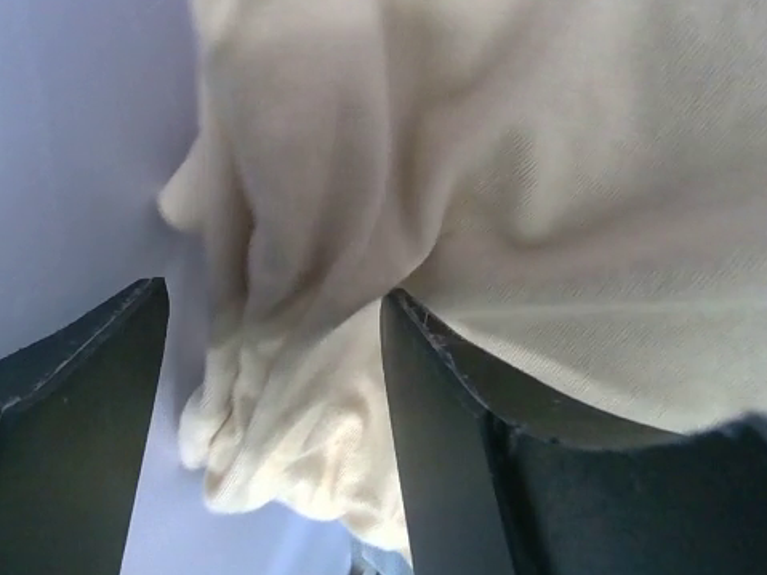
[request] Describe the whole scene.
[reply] A close-up view shows a beige, finely ribbed cloth with bunched folds and a crumpled edge, filling most of the picture. Two dark gripper fingers come in from the bottom, with part of the fabric between them. A smooth, bluish-grey surface is visible along the left side.
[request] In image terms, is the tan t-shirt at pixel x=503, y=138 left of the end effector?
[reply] no
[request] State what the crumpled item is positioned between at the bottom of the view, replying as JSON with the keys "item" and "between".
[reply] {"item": "beige cloth", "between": "two dark gripper fingers"}
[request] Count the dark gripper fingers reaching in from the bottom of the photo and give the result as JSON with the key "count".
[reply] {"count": 2}
